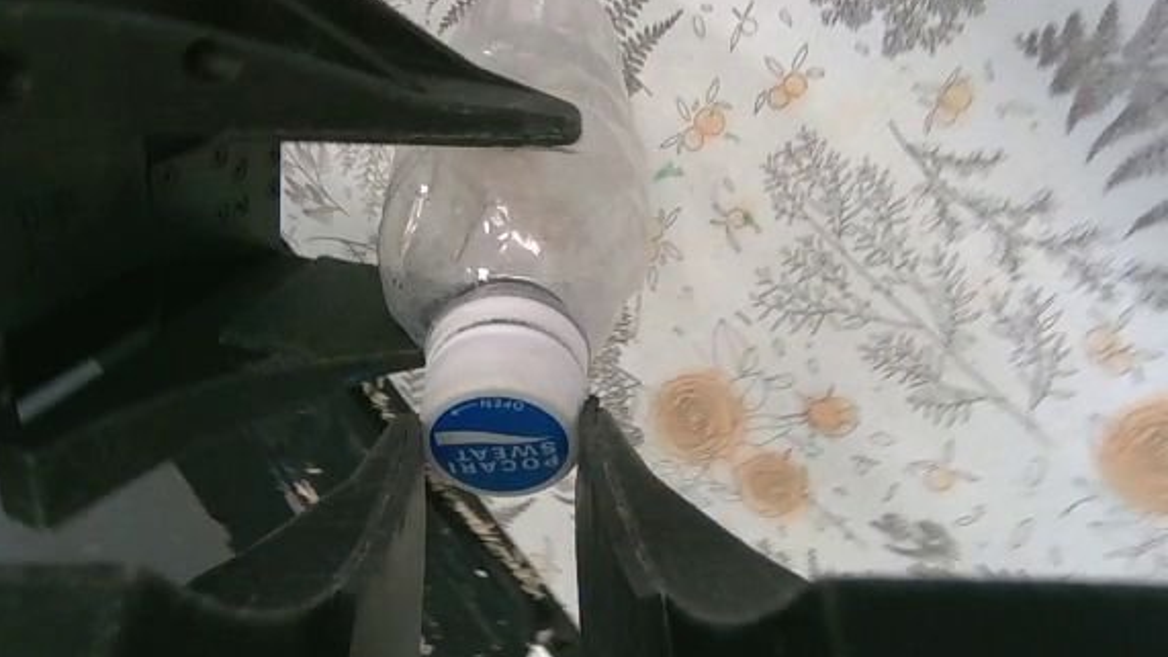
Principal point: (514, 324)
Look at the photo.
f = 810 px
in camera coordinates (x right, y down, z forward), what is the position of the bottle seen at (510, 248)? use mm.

(-1, -15, 163)

